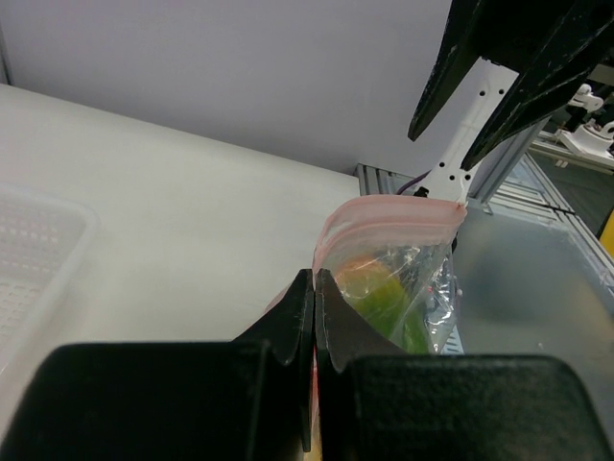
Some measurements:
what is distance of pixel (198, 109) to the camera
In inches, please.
29 inches.
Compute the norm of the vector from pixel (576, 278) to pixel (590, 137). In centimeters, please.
74 centimeters.
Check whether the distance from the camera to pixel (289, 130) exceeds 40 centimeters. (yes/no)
Yes.
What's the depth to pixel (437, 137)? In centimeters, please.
78 centimeters.
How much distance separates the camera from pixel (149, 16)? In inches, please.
25 inches.
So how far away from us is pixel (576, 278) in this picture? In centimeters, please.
73 centimeters.
